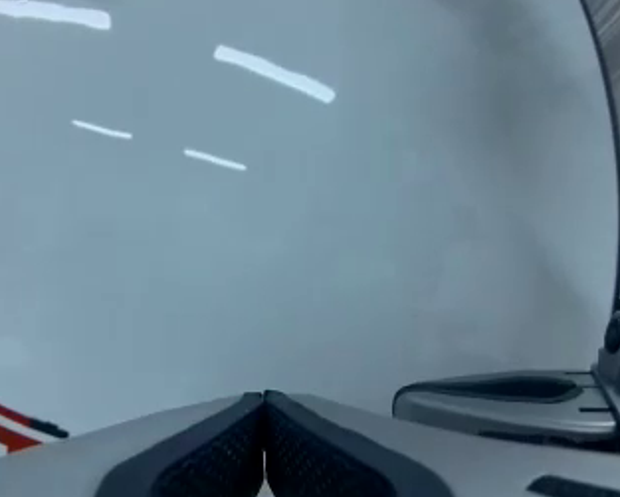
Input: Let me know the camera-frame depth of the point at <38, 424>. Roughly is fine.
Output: 17 cm
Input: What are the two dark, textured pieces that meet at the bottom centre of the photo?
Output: They are the fingers of the gripper.
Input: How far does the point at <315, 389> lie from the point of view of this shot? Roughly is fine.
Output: 23 cm
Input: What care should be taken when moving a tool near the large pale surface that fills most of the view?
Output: Avoid scratching it
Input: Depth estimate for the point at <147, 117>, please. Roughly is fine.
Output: 20 cm
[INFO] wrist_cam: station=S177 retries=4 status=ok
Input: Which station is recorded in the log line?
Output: The station recorded is S177.
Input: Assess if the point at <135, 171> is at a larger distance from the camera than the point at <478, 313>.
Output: no
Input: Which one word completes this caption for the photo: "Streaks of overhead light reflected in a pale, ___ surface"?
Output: Glossy
